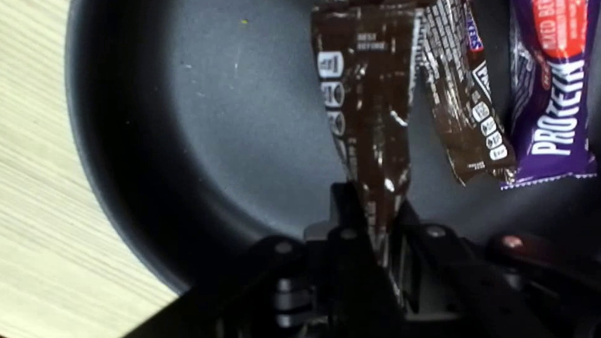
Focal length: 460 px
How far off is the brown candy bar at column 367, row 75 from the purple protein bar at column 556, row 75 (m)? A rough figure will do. About 0.13 m
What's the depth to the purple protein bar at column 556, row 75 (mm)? About 211 mm
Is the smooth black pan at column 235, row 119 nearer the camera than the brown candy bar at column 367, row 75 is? No
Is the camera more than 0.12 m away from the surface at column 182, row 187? Yes
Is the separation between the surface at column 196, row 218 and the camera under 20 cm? No
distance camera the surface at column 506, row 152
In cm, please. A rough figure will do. About 24 cm
